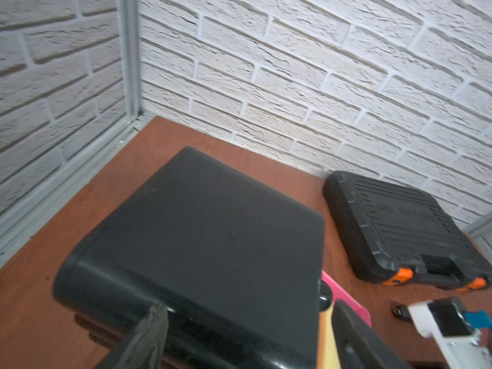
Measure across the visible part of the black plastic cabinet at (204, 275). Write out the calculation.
Actual size ≈ 15.8 cm
Edges: (100, 222), (317, 333)
Size in the image = √((317 - 100)² + (333 - 222)²) = 244 px
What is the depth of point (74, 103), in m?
0.41
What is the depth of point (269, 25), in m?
0.46
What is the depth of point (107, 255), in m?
0.12
